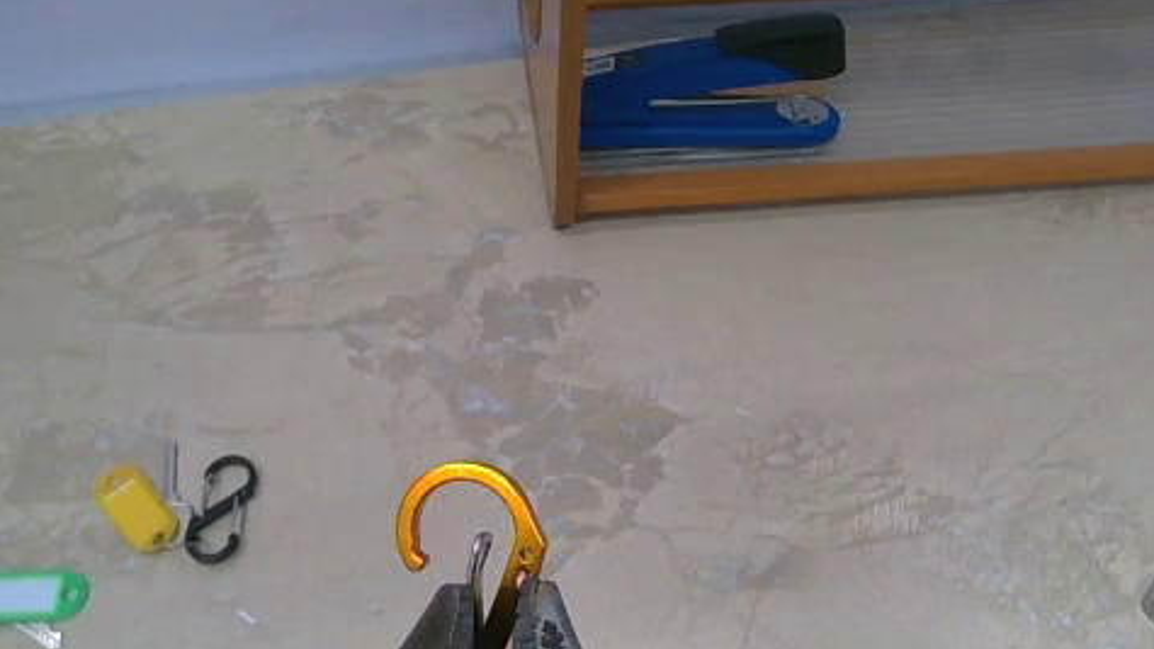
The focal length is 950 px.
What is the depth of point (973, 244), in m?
0.497
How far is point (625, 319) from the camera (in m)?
0.466
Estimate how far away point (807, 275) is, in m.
0.482
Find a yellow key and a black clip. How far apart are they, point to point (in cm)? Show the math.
Yellow key: at (134, 504), depth: about 40.2 cm
Black clip: at (232, 504), depth: about 40.5 cm
Gap across the image: about 4.1 cm
Depth gap = 40.5 - 40.2 = 0.3 cm
Straight-line distance = sqrt(gap across the image^2 + depth gap^2) = sqrt(4.1^2 + 0.3^2) = 4.1 cm
